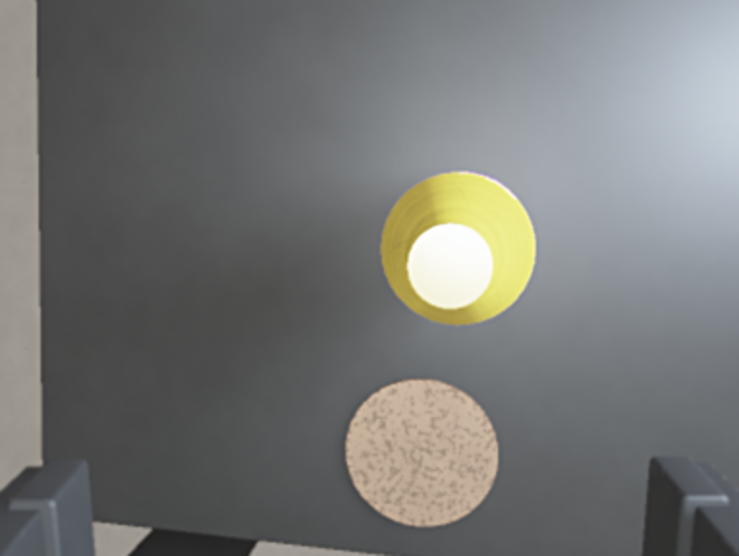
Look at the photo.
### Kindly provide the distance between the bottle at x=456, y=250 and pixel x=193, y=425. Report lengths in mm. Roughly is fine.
That's roughly 308 mm.

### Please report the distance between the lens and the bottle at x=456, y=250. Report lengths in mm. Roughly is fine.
The bottle at x=456, y=250 sits about 283 mm away.

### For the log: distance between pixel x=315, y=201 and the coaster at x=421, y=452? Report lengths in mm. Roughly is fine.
Somewhere around 173 mm.

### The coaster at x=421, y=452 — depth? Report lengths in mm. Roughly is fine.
505 mm, roughly.

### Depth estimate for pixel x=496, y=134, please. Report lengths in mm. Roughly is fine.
The depth is 476 mm.

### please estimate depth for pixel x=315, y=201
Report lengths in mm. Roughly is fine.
Looks like 498 mm.

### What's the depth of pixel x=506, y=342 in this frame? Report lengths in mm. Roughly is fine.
Its depth is about 492 mm.

